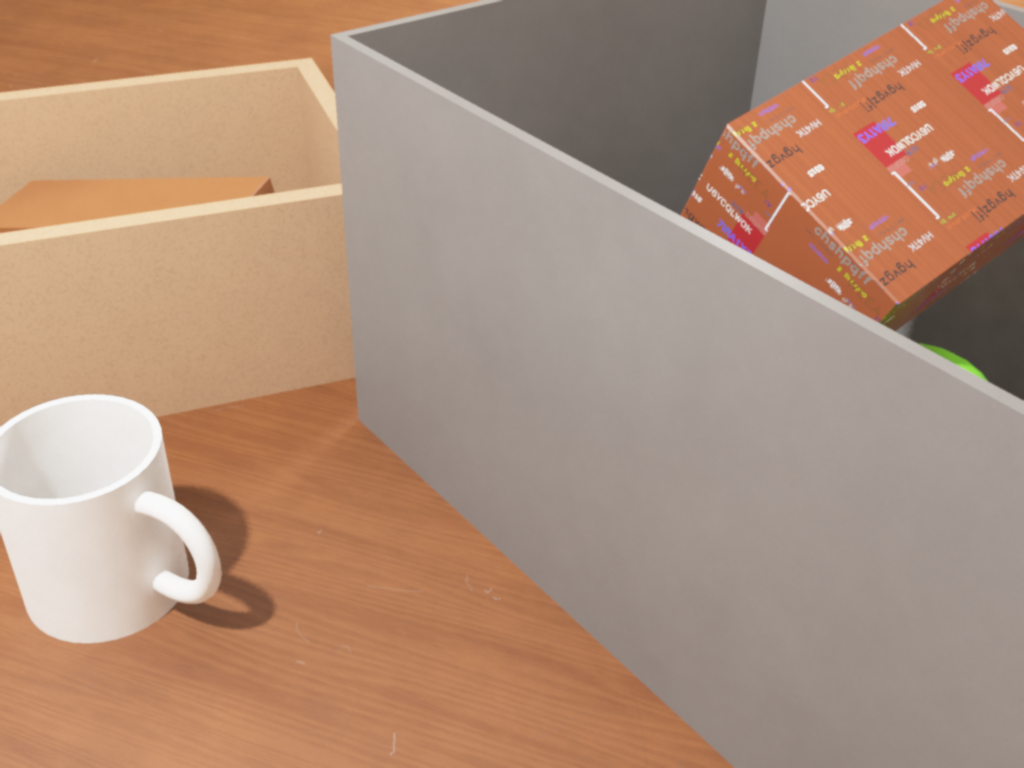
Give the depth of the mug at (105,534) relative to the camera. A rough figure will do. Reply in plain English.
Looks like 48 centimeters.
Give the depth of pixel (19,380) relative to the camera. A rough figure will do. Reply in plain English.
Looks like 60 centimeters.
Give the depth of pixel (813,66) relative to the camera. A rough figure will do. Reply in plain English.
Looks like 67 centimeters.
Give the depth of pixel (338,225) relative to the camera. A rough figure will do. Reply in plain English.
Looks like 62 centimeters.
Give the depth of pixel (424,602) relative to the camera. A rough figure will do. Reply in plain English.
Looks like 54 centimeters.
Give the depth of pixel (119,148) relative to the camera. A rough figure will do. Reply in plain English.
Looks like 74 centimeters.
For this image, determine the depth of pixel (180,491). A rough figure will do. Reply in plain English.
About 59 centimeters from the camera.
